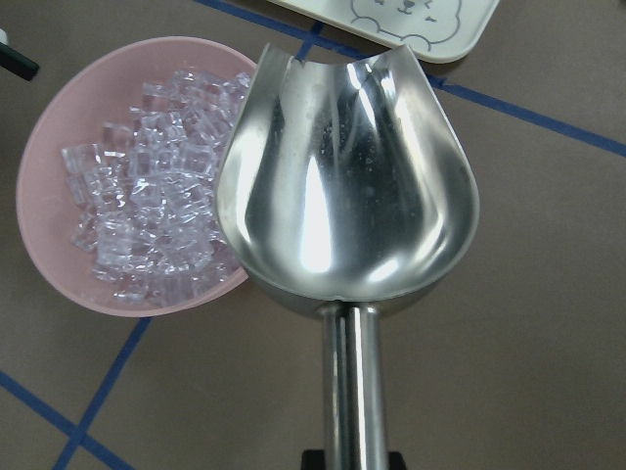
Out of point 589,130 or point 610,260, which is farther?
point 589,130

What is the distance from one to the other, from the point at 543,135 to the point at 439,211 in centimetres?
27.9

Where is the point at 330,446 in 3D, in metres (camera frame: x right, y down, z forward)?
(0.003, 0.047, 0.099)

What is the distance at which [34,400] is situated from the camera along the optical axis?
376 mm

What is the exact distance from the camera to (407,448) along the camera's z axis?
324 millimetres

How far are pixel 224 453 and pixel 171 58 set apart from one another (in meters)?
0.303

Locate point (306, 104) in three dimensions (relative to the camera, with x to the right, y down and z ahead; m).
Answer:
(-0.003, -0.046, 0.162)

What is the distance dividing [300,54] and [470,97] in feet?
0.522

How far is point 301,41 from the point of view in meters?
0.427

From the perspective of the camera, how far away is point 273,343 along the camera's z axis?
14.08 inches

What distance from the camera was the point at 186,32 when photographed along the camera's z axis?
17.74 inches

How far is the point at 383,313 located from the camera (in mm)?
110

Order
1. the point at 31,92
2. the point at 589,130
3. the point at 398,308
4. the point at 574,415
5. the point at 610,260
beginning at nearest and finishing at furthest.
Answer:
the point at 398,308, the point at 574,415, the point at 610,260, the point at 589,130, the point at 31,92

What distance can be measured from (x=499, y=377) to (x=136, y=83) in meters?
0.355

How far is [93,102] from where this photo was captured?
0.350m

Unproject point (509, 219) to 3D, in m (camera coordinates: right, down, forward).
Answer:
(0.153, -0.011, 0.354)

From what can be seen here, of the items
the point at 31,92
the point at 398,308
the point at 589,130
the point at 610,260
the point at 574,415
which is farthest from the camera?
the point at 31,92

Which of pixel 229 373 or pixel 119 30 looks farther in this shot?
pixel 119 30

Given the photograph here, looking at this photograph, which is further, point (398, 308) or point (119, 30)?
point (119, 30)

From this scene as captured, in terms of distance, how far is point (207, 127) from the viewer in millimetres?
344

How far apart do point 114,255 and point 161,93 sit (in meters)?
0.132

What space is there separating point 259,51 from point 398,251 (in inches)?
13.89

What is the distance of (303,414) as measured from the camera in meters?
0.341
